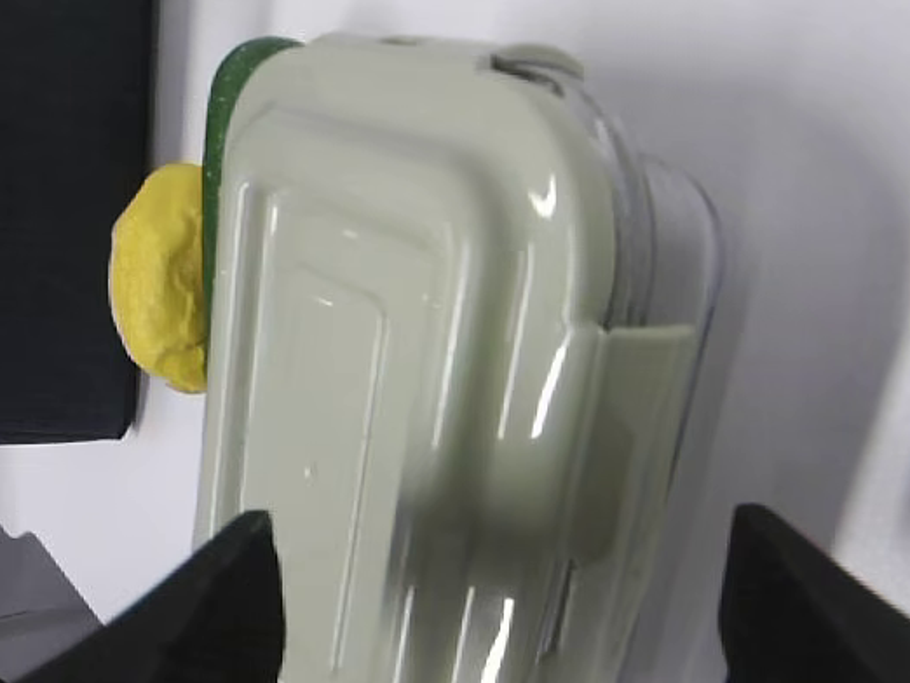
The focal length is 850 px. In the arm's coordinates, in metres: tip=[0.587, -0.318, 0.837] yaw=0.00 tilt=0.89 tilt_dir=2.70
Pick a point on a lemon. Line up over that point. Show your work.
Lemon: pixel (161, 297)
Going straight down, the gripper lands at: (495, 565)
Offset right in the image: about -0.154 m
Offset up in the image: about 0.040 m
Image right, in the arm's axes = (cos(yaw), sin(yaw)) = (cos(0.00), sin(0.00)) = (1.000, 0.000)
Image up, in the arm's axes = (-sin(yaw), cos(yaw)) = (0.000, 1.000)
Move = offset right * image right + offset up * image up = -0.154 * (1.000, 0.000) + 0.040 * (0.000, 1.000) = (-0.154, 0.040) m
New position = tip + move = (0.587, -0.318) + (-0.154, 0.040) = (0.433, -0.278) m
Length of the move = sqrt((-0.154)^2 + 0.040^2) = 0.159 m
Lined up before the move (within 0.02 m)? 0.159 >= 0.02, so no
